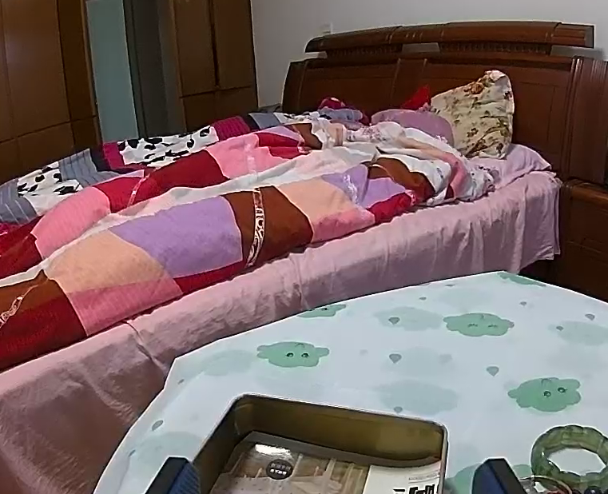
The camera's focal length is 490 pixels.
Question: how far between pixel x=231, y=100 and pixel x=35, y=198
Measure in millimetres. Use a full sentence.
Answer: Pixel x=231, y=100 and pixel x=35, y=198 sit about 2305 millimetres from each other.

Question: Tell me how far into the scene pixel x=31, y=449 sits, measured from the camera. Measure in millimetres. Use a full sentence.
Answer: Relative to the camera, pixel x=31, y=449 sits at a depth of 715 millimetres.

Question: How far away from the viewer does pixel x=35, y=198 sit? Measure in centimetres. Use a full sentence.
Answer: Pixel x=35, y=198 is at a depth of 149.1 centimetres.

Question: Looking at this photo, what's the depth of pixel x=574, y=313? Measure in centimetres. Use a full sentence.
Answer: Relative to the camera, pixel x=574, y=313 sits at a depth of 46.9 centimetres.

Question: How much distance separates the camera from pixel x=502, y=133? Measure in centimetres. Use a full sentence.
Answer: Pixel x=502, y=133 has a depth from the camera of 167.5 centimetres.

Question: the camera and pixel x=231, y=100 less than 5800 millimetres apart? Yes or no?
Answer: Yes.

